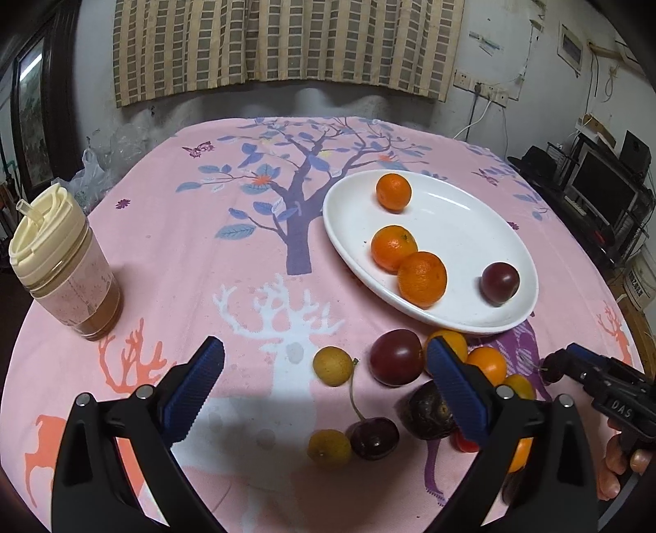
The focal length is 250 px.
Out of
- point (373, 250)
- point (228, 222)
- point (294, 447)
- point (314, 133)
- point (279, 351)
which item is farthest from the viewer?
point (314, 133)

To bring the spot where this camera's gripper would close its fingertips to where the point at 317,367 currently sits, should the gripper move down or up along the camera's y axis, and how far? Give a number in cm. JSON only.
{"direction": "down", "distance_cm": 2.9}

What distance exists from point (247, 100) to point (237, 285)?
0.984 meters

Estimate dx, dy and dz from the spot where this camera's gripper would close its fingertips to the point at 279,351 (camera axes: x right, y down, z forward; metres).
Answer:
(-0.032, 0.024, 0.044)

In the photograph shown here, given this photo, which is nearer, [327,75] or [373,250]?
[373,250]

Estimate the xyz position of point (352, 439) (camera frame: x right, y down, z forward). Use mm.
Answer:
(17, 100, 124)

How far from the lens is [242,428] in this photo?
13.3cm

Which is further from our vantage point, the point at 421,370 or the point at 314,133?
the point at 314,133

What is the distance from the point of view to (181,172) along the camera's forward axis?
0.338m

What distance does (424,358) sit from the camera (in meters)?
0.153

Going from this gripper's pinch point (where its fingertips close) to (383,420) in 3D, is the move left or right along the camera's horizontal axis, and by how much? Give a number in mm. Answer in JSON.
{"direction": "right", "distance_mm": 36}

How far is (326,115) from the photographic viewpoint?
0.921 m

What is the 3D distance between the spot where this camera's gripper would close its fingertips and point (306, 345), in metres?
0.055

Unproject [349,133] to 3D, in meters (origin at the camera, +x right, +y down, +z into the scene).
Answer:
(0.053, -0.300, 0.494)

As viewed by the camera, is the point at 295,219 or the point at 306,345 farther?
the point at 295,219

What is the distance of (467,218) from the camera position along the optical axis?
303 mm

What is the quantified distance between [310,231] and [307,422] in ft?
0.607

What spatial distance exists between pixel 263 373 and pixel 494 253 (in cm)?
29.5

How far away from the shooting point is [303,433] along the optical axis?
0.136 meters

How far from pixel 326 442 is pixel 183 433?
0.281ft

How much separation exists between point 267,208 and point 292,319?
15.2 centimetres

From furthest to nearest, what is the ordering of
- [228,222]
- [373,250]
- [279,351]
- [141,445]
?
[228,222] > [373,250] > [279,351] > [141,445]

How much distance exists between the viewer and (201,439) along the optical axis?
12.2 centimetres

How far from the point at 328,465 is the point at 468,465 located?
104mm

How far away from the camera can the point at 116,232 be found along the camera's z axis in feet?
0.778

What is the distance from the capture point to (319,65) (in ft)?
2.419

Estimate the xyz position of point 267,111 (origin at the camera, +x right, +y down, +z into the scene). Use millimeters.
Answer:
(-237, -664, 888)
